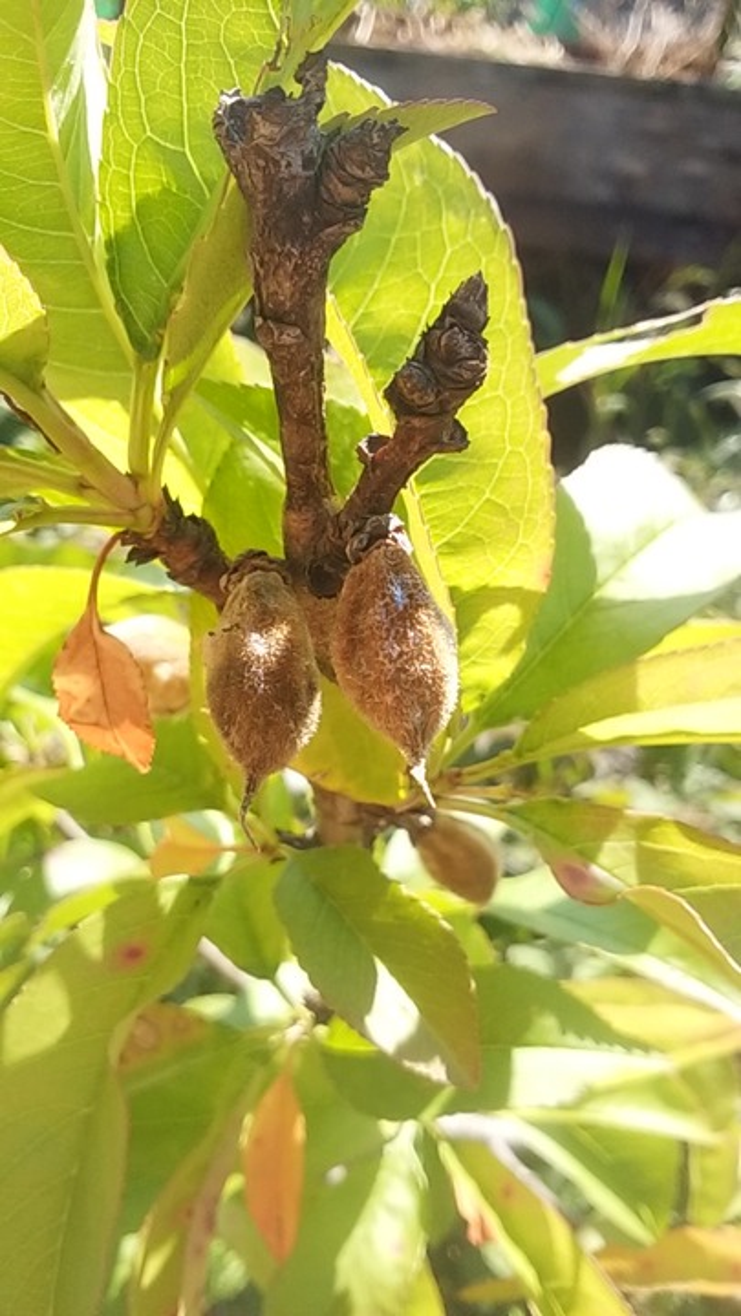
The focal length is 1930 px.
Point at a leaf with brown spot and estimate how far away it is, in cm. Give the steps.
Location: (103, 686)
Opposite edges: (105, 547), (138, 770)
Size in pixels = √((138 − 105)² + (770 − 547)²) = 225 px
True size ≈ 2.0 cm
Depth = focal length × true size / size in pixels = 1930 × 2.0 / 225 = 17.2 cm
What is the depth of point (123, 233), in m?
0.160
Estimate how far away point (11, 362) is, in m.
0.154
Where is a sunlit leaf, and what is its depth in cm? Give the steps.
Location: (498, 421)
Opposite edges: (377, 92), (509, 668)
Size in pixels = √((509 − 377)² + (668 − 92)²) = 591 px
True size ≈ 5.3 cm
Depth = focal length × true size / size in pixels = 1930 × 5.3 / 591 = 17.3 cm
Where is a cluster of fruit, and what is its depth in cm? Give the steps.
Location: (363, 655)
Opposite edges: (209, 695), (447, 618)
Size in pixels = √((447 − 209)² + (695 − 618)²) = 250 px
True size ≈ 2.0 cm
Depth = focal length × true size / size in pixels = 1930 × 2.0 / 250 = 15.4 cm
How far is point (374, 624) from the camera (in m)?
0.150
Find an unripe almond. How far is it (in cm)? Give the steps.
Location: (394, 649)
Opposite edges: (379, 518), (427, 795)
Size in pixels = √((427 − 379)² + (795 − 518)²) = 281 px
True size ≈ 2.2 cm
Depth = focal length × true size / size in pixels = 1930 × 2.2 / 281 = 15.1 cm
